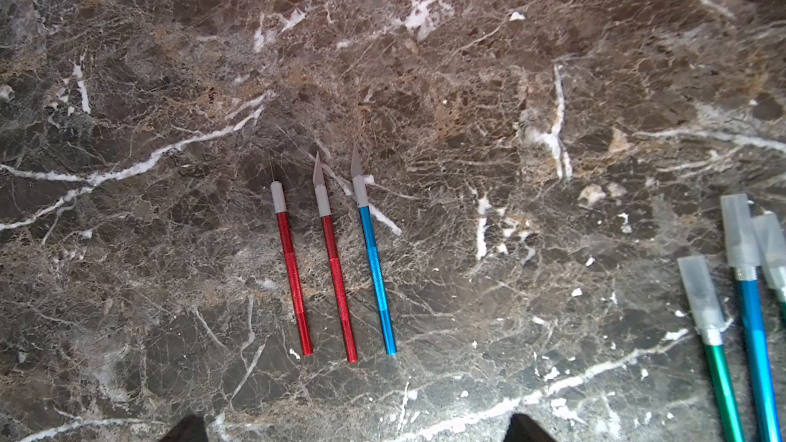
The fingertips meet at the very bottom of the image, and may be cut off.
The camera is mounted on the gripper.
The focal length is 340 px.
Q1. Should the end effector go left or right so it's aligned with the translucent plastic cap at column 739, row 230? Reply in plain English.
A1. Pretty sure it's right.

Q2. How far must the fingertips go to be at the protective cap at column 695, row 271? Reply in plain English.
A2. The gap is 23.4 centimetres.

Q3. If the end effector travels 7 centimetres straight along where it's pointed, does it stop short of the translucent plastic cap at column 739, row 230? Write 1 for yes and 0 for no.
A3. 1

